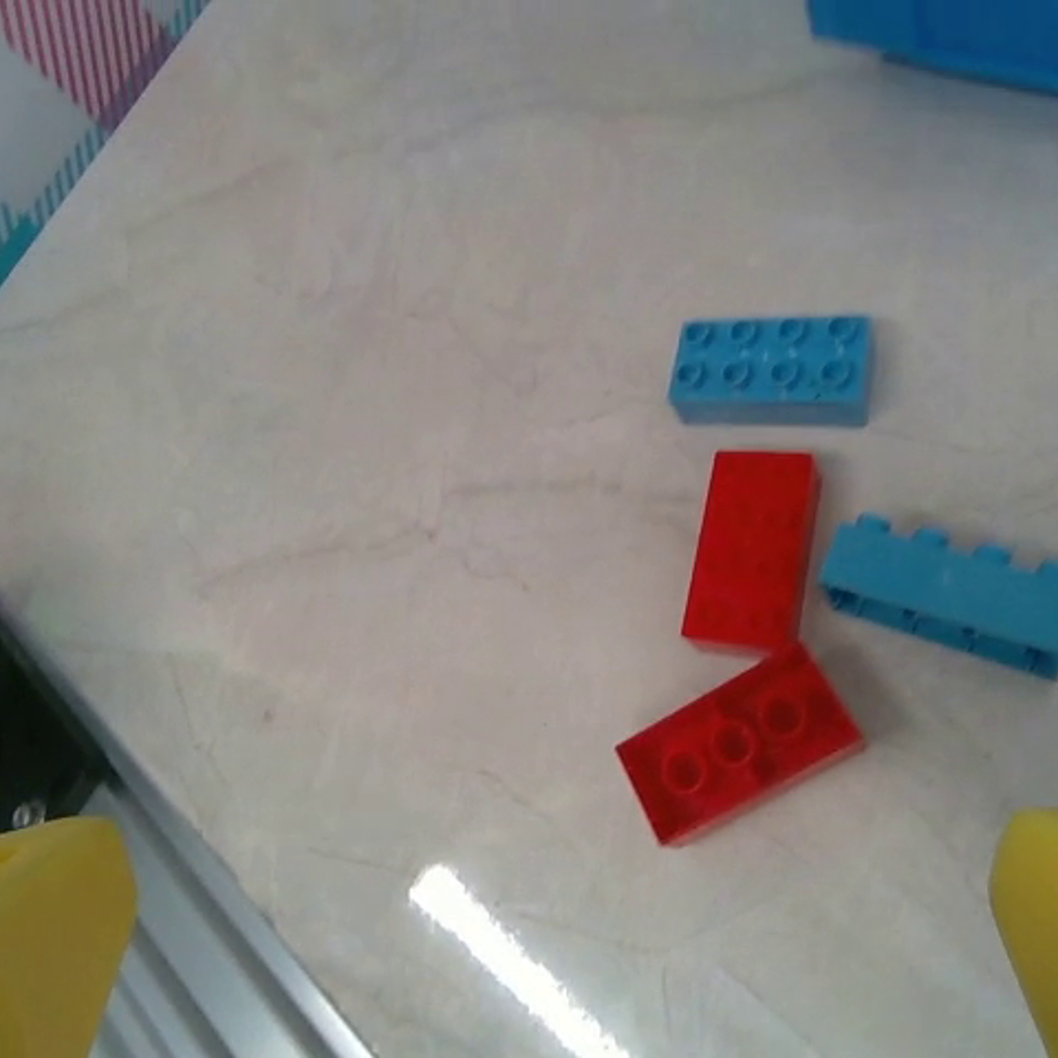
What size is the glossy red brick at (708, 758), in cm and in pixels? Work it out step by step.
True size ≈ 6.3 cm
Opposite edges: (638, 796), (834, 692)
Size in pixels = sqrt((834 - 638)^2 + (796 - 692)^2) = 222 px
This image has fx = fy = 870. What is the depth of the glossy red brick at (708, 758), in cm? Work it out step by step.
Depth = focal length * true size / size in pixels = 870 * 6.3 / 222 = 24.7 cm
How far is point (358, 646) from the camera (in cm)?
34.1
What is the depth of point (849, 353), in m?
0.276
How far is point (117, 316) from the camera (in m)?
0.498
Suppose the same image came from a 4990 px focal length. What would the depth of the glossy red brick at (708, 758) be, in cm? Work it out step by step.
Depth = focal length * true size / size in pixels = 4990 * 6.3 / 222 = 141.6 cm
